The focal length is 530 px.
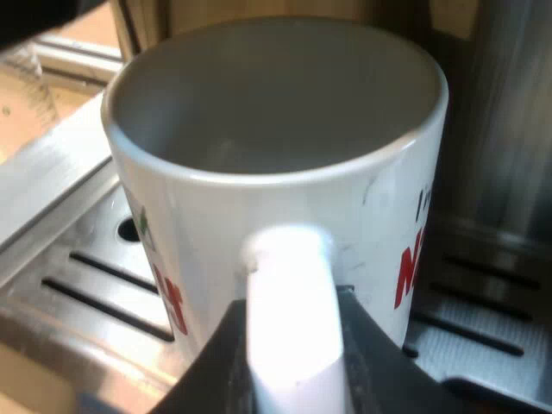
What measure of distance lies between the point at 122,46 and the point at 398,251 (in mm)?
170

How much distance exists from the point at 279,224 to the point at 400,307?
0.063 meters

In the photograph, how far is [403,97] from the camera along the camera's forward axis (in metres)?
0.147

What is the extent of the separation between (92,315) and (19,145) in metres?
0.187

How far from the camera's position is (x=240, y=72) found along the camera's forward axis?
0.164 meters

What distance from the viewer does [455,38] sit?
0.543 feet

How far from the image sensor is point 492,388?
0.166m

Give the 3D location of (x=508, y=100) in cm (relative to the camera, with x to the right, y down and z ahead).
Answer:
(7.2, -3.7, 17.1)

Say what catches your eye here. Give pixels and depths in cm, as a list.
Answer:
- mug handle [288, 285]: 9.8 cm

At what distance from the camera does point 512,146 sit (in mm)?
180

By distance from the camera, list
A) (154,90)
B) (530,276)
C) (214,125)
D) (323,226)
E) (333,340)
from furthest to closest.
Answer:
(530,276) > (214,125) > (154,90) > (323,226) > (333,340)

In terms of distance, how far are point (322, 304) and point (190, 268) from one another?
0.040m

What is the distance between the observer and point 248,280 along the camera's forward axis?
0.104 metres

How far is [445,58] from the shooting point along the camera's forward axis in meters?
0.171

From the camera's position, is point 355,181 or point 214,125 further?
point 214,125

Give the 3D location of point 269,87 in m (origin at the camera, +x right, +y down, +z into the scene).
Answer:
(-0.005, -0.041, 0.167)

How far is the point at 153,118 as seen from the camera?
0.493 feet

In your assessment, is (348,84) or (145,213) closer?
(145,213)
